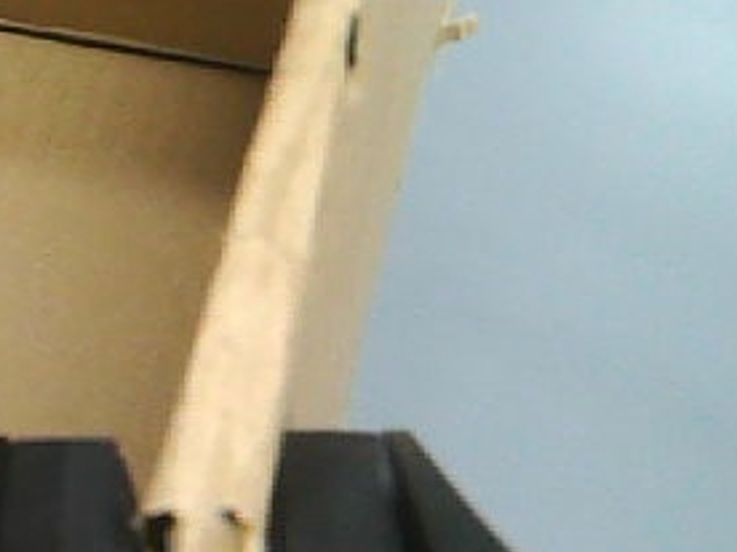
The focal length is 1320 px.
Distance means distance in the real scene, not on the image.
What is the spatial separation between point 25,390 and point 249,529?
0.221m

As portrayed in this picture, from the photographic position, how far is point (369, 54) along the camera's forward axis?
13.3 cm

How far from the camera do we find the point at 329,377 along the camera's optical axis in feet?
0.516

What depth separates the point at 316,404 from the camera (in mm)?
138

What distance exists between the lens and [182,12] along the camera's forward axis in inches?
13.01

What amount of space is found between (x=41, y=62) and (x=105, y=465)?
257mm

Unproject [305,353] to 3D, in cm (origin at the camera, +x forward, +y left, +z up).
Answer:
(11.6, 0.6, -0.7)

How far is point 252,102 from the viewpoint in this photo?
1.130 ft

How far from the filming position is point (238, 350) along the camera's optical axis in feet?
0.322

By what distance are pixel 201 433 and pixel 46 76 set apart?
262 millimetres

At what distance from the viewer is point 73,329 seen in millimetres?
310

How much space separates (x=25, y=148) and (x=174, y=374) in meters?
0.075

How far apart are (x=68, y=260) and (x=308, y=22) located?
0.218 meters

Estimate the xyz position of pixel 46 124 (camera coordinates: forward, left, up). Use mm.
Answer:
(332, 83, 39)

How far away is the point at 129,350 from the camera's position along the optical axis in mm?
307

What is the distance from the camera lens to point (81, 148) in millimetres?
330

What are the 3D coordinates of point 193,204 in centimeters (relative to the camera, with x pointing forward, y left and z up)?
(32.6, 4.3, 1.8)
